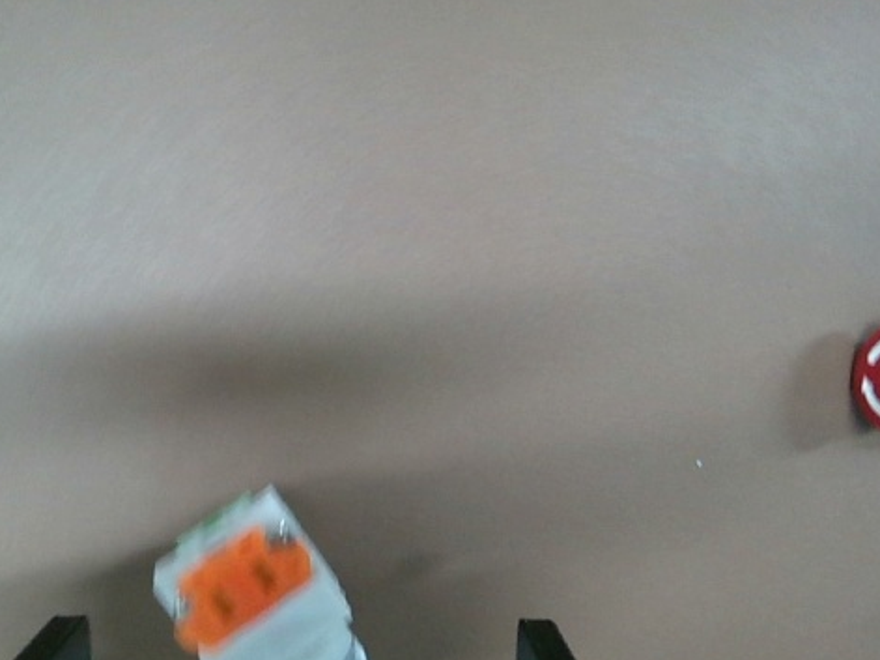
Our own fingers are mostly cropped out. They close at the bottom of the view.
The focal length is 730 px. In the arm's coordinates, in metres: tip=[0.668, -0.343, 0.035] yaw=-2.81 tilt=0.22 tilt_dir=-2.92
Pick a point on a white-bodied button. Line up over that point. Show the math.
White-bodied button: pixel (256, 612)
Where the gripper would land: (292, 594)
Gap right in the picture ≈ -0.009 m
Gap up in the picture ≈ -0.003 m
Picture right, in the arm's axes = (cos(yaw), sin(yaw)) = (cos(-2.81), sin(-2.81)) = (-0.946, -0.326)
Picture up, in the arm's axes = (-sin(yaw), cos(yaw)) = (0.326, -0.946)
Move = gap right × picture right + gap up × picture up = -0.009 × (-0.946, -0.326) + (-0.003) × (0.326, -0.946) = (0.008, 0.006) m
Target = tip + move = (0.668, -0.343) + (0.008, 0.006) = (0.676, -0.337) m
Length of the move = √(0.008² + 0.006²) = 0.010 m
Lined up already (within 0.02 m)? 0.010 < 0.02, so yes
